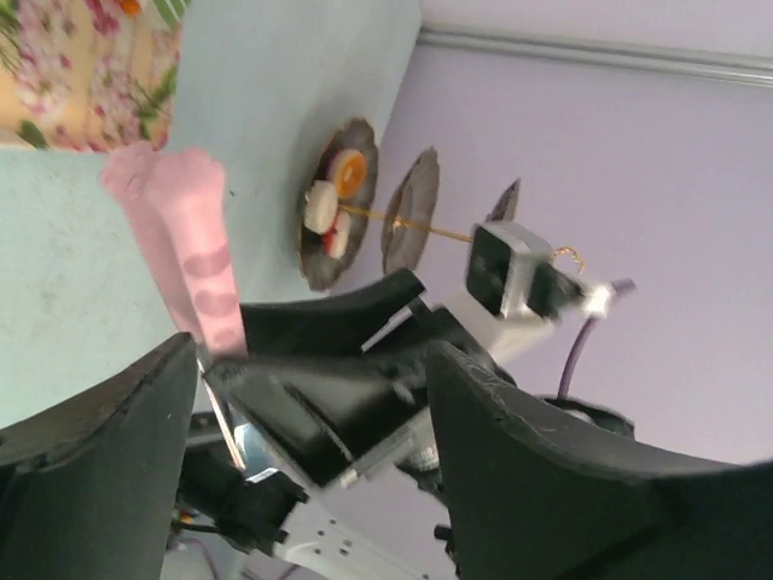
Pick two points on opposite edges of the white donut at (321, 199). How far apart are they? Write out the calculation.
Real size: about 6.8 cm
Edges: (317, 232), (326, 181)
Size in the image = sqrt((326 - 317)^2 + (232 - 181)^2) = 52 px
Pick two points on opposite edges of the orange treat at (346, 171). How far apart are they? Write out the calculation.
Real size: about 6.0 cm
Edges: (338, 189), (357, 151)
Size in the image = sqrt((357 - 338)^2 + (189 - 151)^2) = 42 px
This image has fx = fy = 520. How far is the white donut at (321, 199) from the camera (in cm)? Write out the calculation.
Distance = focal length * real size / size in the image = 520 * 6.8 / 52 = 68.0 cm
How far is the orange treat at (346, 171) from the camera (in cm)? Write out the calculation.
Distance = focal length * real size / size in the image = 520 * 6.0 / 42 = 74.3 cm
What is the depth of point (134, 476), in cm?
9.8
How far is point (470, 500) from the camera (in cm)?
11.0
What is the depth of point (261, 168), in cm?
58.9
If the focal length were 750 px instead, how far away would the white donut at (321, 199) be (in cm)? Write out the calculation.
Distance = focal length * real size / size in the image = 750 * 6.8 / 52 = 98.1 cm
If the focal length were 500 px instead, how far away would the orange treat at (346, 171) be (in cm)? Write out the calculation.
Distance = focal length * real size / size in the image = 500 * 6.0 / 42 = 71.4 cm
